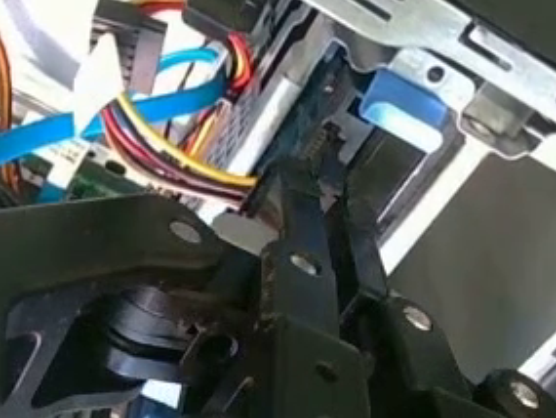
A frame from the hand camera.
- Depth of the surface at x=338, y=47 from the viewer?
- Depth: 16.2 cm.
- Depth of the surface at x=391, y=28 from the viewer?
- Depth: 13.5 cm.
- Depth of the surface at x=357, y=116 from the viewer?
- Depth: 16.0 cm.
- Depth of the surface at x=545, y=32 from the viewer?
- Depth: 13.1 cm.
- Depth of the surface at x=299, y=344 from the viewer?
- Depth: 9.3 cm.
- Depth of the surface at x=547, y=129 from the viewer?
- Depth: 15.7 cm.
